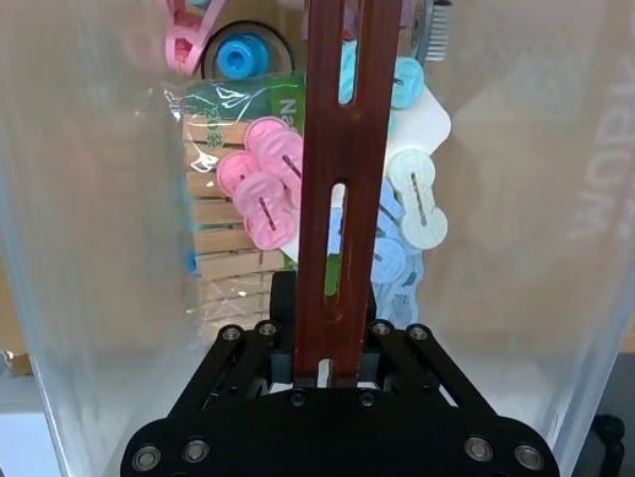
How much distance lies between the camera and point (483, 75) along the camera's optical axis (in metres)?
0.31

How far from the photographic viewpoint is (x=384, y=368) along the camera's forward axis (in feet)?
0.49

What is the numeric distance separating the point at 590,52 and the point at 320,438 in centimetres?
30.8

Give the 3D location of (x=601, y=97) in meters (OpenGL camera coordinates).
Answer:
(0.186, 0.093, -0.325)

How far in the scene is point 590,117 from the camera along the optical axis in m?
0.33

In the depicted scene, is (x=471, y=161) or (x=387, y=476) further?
(x=471, y=161)

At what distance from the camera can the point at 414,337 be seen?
155mm

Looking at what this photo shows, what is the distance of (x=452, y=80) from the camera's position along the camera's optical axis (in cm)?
30.9

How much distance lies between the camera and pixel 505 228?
0.36 meters

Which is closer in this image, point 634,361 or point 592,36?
point 592,36

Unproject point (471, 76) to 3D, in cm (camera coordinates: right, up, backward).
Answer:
(9.7, 10.2, -30.9)

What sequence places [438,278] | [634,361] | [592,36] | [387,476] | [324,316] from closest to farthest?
[387,476], [324,316], [592,36], [438,278], [634,361]

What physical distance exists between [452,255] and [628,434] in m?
1.27

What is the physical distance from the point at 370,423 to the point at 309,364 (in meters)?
0.03

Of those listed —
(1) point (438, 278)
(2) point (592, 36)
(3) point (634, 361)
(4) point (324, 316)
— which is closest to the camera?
(4) point (324, 316)

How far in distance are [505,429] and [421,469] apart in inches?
0.99

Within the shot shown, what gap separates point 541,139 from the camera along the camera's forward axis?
33.4cm

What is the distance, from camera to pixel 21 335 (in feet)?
1.32

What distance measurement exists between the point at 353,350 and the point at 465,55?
0.23m

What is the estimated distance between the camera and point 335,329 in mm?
141

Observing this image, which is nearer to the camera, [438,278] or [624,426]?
[438,278]

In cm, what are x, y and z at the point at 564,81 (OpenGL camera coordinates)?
(15.8, 10.1, -31.7)

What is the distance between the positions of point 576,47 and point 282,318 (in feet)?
0.89
